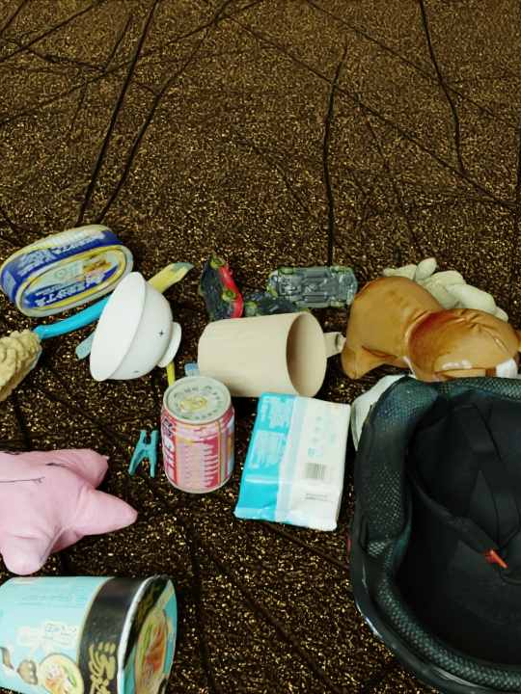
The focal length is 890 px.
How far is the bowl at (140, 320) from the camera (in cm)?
92.1
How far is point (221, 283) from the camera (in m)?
0.991
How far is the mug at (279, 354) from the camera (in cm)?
89.7
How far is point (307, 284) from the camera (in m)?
1.012
